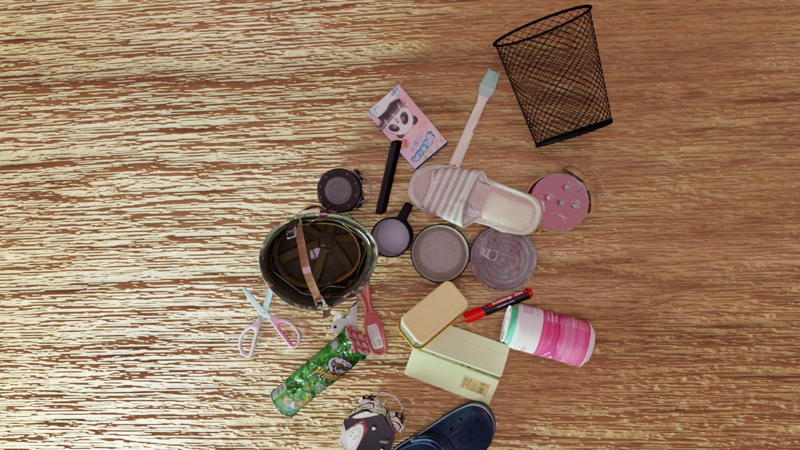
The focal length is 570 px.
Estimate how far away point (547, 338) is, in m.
1.075
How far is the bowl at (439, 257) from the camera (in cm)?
114.6
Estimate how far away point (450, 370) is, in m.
1.137
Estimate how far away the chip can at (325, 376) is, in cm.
115.8
